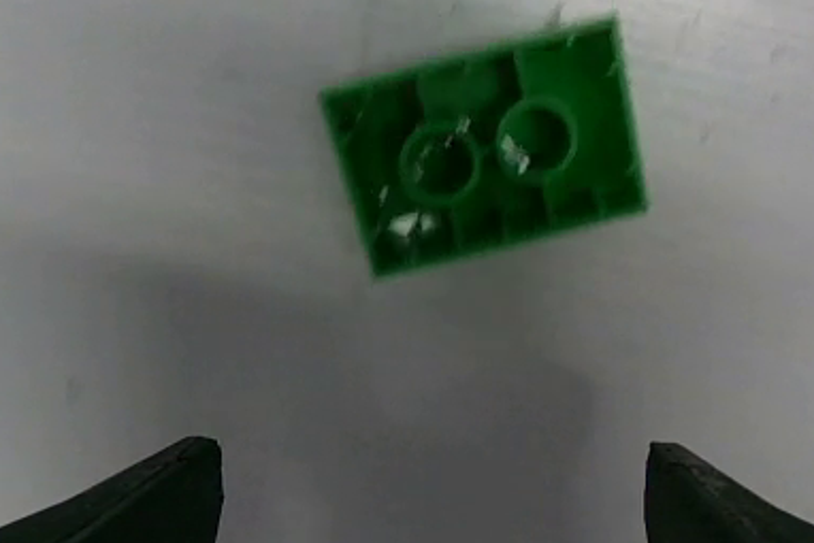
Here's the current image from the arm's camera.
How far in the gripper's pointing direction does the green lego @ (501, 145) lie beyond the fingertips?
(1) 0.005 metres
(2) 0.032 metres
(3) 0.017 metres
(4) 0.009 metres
(2) 0.032 metres
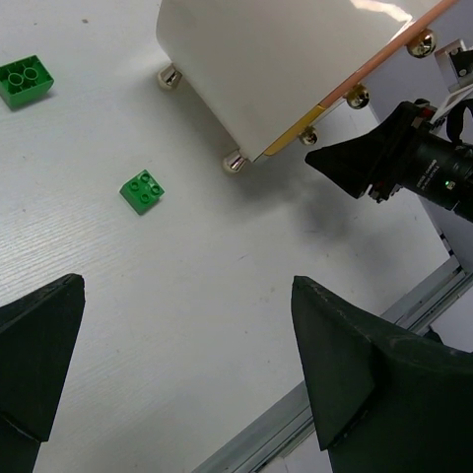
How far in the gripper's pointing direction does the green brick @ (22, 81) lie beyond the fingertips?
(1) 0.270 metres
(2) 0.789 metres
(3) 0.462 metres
(1) 0.270 metres
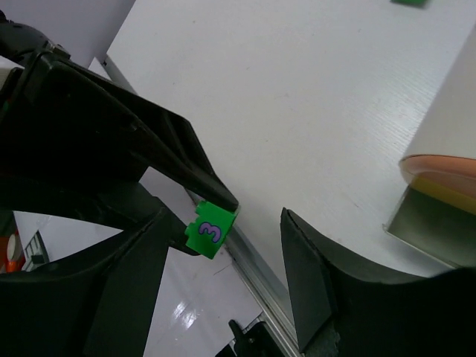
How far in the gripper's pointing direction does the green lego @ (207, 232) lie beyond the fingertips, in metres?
0.007 metres
